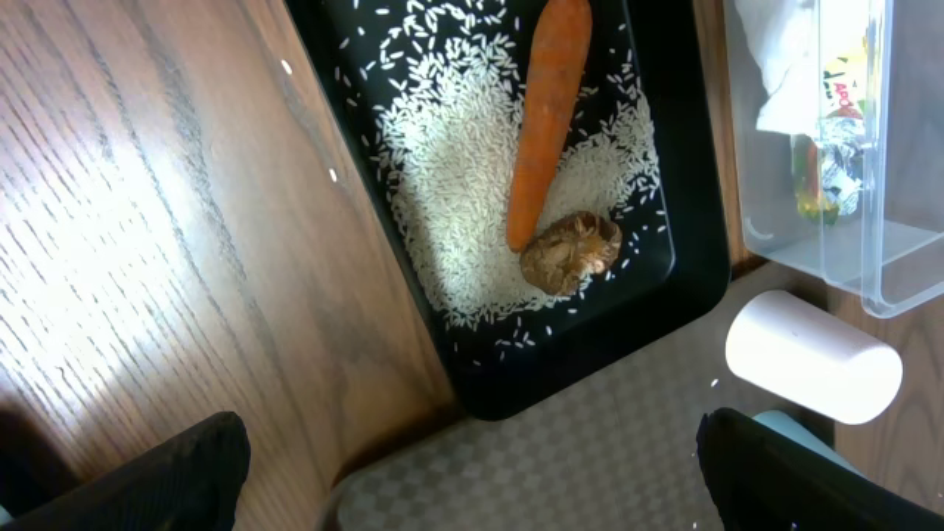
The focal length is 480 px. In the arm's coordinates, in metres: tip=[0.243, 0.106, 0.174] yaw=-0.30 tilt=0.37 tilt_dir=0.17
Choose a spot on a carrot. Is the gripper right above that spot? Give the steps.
Carrot: pixel (565, 24)
Going straight down, the gripper lands at: (364, 235)
Offset right in the image: about 0.100 m
Offset up in the image: about 0.107 m
Image right, in the arm's axes = (cos(yaw), sin(yaw)) = (cos(-0.30), sin(-0.30)) = (0.955, -0.296)
Image up, in the arm's axes = (-sin(yaw), cos(yaw)) = (0.296, 0.955)
Move = offset right * image right + offset up * image up = 0.100 * (0.955, -0.296) + 0.107 * (0.296, 0.955) = (0.127, 0.073) m
Goal = tip + move = (0.243, 0.106) + (0.127, 0.073) = (0.370, 0.179) m
Length of the move = sqrt(0.127^2 + 0.073^2) = 0.146 m
Lined up (within 0.02 m)? 0.146 >= 0.02, so no
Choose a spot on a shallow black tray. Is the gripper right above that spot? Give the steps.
Shallow black tray: pixel (657, 297)
Going straight down, the gripper lands at: (364, 235)
Offset right in the image: about 0.193 m
Offset up in the image: about -0.053 m
Image right, in the arm's axes = (cos(yaw), sin(yaw)) = (cos(-0.30), sin(-0.30)) = (0.955, -0.296)
Image up, in the arm's axes = (-sin(yaw), cos(yaw)) = (0.296, 0.955)
Move = offset right * image right + offset up * image up = 0.193 * (0.955, -0.296) + (-0.053) * (0.296, 0.955) = (0.169, -0.108) m
Goal = tip + move = (0.243, 0.106) + (0.169, -0.108) = (0.412, -0.002) m
Length of the move = sqrt(0.169^2 + (-0.108)^2) = 0.201 m
Lined up (within 0.02 m)? 0.201 >= 0.02, so no
